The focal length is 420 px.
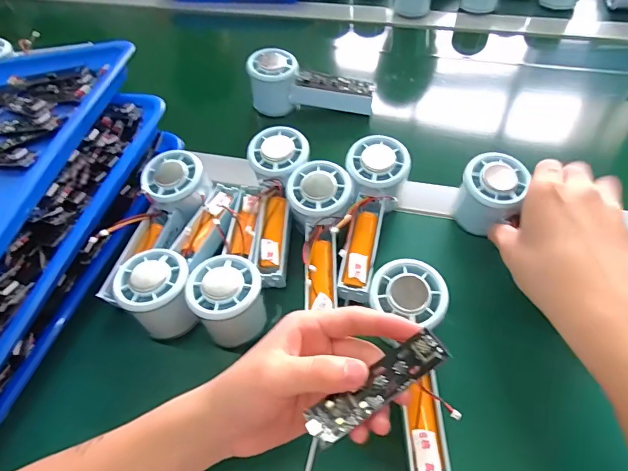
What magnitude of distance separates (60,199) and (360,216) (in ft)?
0.861

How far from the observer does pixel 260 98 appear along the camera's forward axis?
1.683ft

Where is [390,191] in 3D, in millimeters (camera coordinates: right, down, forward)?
(71, -41, 388)

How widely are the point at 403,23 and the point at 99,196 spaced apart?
507 millimetres

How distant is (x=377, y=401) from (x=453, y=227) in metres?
0.223

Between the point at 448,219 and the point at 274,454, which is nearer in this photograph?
the point at 274,454

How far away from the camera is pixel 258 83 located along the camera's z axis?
498 millimetres

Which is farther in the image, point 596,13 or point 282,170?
point 596,13

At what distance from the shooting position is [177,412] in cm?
27.1

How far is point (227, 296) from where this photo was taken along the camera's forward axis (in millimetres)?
324

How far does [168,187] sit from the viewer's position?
396mm

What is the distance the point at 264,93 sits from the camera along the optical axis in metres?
0.508

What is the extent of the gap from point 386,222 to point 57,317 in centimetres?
30.4

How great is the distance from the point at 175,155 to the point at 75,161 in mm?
86

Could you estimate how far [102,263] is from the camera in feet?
1.288

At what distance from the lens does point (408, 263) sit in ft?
1.058

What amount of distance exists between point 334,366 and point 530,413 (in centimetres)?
18.0

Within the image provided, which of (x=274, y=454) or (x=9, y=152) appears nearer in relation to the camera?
(x=274, y=454)

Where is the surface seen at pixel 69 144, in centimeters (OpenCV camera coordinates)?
(-21.1, -7.9, 37.4)

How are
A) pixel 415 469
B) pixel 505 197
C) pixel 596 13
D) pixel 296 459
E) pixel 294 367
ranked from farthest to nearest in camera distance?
pixel 596 13
pixel 505 197
pixel 296 459
pixel 415 469
pixel 294 367

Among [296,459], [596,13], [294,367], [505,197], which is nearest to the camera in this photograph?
[294,367]

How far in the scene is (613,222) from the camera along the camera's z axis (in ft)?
0.905

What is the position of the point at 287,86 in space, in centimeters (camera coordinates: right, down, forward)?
(-3.0, -17.7, 50.1)
